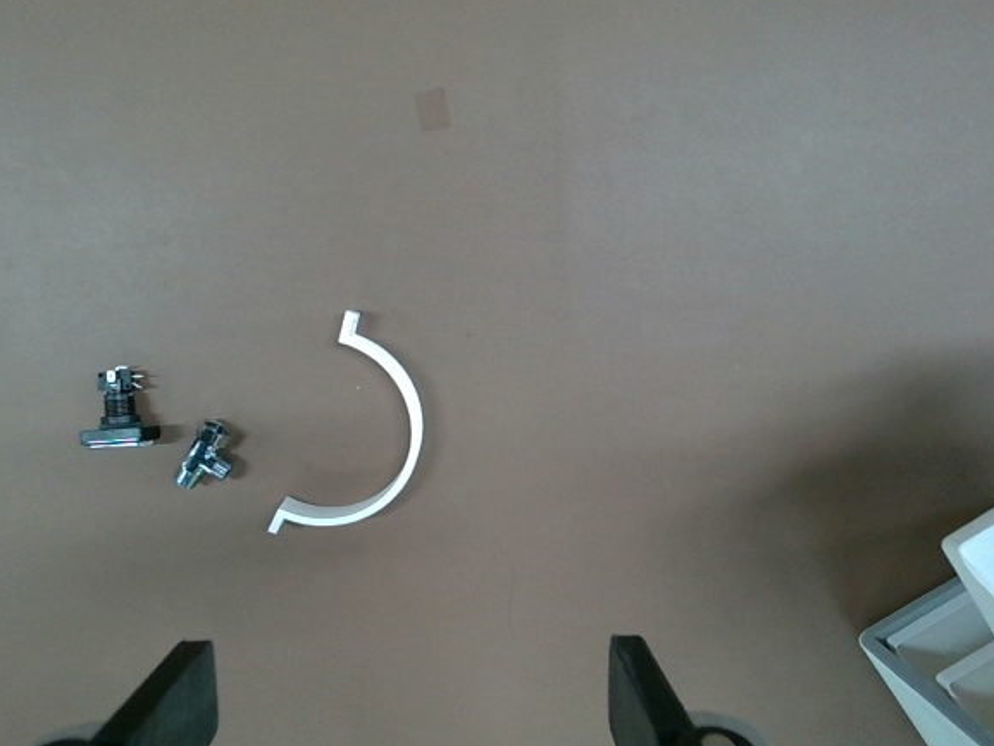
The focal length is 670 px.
Question: How far ahead of your fingertips is the white curved strip at column 298, row 512, counting only the way the gripper faces?
Answer: The white curved strip at column 298, row 512 is 0.382 m ahead.

Question: From the wrist camera, does the white curved strip at column 298, row 512 show up left or right of the gripper?
Answer: For the white curved strip at column 298, row 512, it's left.

